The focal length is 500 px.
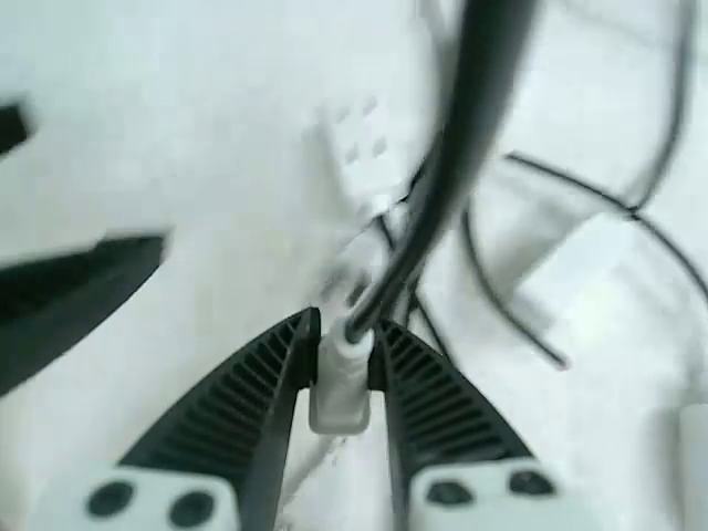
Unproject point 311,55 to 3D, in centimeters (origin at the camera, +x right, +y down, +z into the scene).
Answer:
(-2.7, -10.9, 25.9)

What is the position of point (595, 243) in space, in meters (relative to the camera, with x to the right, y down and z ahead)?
(0.088, -0.008, 0.190)

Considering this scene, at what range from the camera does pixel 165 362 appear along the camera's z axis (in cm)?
21.5

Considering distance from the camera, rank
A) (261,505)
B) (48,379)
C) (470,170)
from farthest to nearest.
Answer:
(48,379)
(261,505)
(470,170)

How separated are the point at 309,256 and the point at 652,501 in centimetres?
16.2

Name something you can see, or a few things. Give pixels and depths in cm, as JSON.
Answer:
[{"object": "white two-prong plug", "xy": [335, 382], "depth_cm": 12.5}]

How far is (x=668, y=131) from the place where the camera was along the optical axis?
22.6 centimetres

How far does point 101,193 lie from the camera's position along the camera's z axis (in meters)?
0.24

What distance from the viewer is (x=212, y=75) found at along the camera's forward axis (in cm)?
26.1

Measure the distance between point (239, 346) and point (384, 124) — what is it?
11.6 cm

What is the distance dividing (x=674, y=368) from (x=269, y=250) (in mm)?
173

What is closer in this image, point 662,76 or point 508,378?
point 508,378

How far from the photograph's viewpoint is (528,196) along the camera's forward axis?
223 mm

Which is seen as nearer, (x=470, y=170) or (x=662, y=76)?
(x=470, y=170)

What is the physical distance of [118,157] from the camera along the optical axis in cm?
25.1

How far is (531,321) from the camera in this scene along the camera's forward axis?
0.19 metres

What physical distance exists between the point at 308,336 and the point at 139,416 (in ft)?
0.40

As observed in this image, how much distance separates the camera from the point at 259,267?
0.23 m
